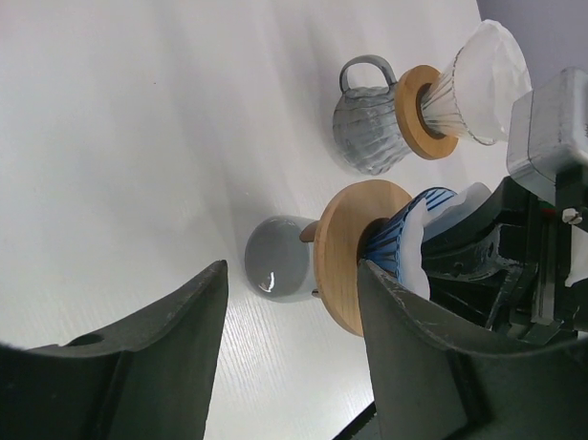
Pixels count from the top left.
Distance of the point at x=121, y=266 from the lens, in meters?
0.304 meters
Please compare the point at x=529, y=311 and the point at x=484, y=149 and say which is nearer to the camera.
The point at x=529, y=311
what is distance of the point at x=64, y=10 to the camera
I need it in meters.
0.297 meters
What distance separates the point at x=511, y=258 from the point at x=529, y=311, in meters?
0.052 meters
Tell me whether the point at x=432, y=410 is closer to the camera than the point at x=511, y=258. (yes/no)
Yes
The point at x=26, y=171 is how far from the camera, in meters?
0.273 meters
